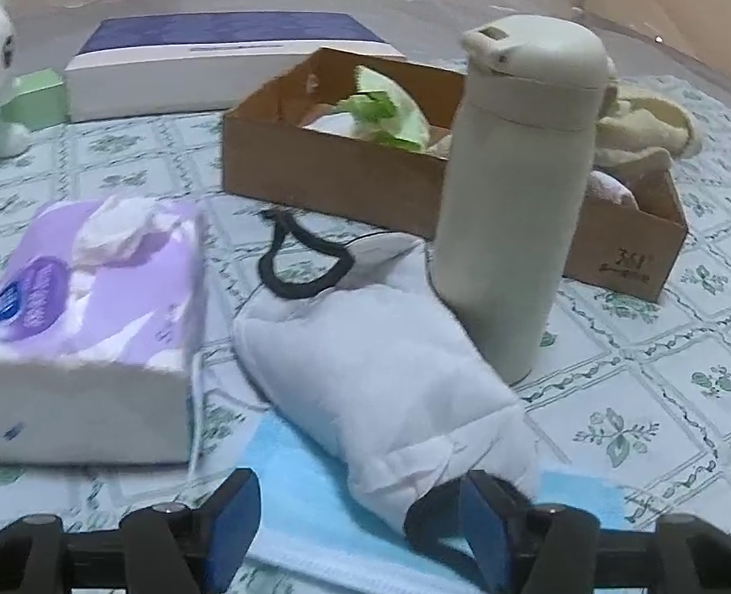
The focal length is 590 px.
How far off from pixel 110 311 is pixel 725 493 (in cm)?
30.4

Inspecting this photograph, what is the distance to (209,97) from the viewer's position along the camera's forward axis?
564 mm

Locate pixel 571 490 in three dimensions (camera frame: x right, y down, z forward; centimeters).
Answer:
(9.4, 8.7, 24.9)

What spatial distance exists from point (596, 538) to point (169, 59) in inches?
22.54

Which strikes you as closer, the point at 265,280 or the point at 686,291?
the point at 265,280

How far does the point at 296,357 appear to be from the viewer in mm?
254

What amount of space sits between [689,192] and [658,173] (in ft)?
0.494

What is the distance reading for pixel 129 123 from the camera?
54.0 cm

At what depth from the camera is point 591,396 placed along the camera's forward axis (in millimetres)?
303

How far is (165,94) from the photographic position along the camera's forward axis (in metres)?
0.550

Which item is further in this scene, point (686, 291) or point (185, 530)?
point (686, 291)

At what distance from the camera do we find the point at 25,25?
86.9 cm

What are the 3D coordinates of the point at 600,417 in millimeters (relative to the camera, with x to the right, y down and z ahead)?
(124, 62, 291)

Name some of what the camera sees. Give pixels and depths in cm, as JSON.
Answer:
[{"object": "blue-white flat box", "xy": [227, 64], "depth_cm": 55.2}, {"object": "blue surgical mask", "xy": [370, 534], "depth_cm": 22.6}, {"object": "purple tissue pack", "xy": [91, 327], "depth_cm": 21.0}, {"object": "cardboard box", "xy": [419, 168], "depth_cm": 38.2}, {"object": "green box", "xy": [40, 99], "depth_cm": 50.7}, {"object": "cream thermos bottle", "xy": [518, 183], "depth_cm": 24.1}]

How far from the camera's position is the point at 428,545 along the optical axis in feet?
0.730

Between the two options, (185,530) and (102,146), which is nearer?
(185,530)

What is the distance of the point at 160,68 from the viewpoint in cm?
53.4

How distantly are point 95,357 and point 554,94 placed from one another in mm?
203
